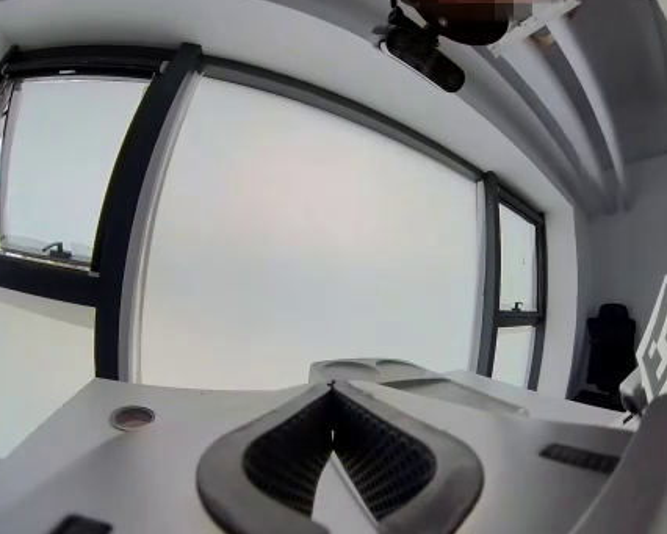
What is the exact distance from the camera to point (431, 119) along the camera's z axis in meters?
0.939

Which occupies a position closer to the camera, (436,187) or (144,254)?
(144,254)

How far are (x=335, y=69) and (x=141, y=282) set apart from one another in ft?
3.265

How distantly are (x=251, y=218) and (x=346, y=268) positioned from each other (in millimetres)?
388

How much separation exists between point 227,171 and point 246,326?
52.2 centimetres

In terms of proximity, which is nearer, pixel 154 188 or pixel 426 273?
pixel 154 188

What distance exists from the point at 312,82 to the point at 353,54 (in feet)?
0.713

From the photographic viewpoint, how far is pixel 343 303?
2.865 feet

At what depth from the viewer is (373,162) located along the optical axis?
97.9 centimetres

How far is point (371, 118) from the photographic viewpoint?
3.074ft

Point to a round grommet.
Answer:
(133, 418)

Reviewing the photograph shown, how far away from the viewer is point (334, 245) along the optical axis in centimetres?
87.0

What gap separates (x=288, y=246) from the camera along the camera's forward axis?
799 millimetres

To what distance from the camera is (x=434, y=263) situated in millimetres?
1093

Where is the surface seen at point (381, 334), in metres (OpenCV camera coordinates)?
(0.196, 0.276, 0.938)

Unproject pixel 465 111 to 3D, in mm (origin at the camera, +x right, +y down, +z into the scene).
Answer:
(571, -667, 839)

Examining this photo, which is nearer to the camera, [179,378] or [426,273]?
[179,378]

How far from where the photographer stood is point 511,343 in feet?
4.484
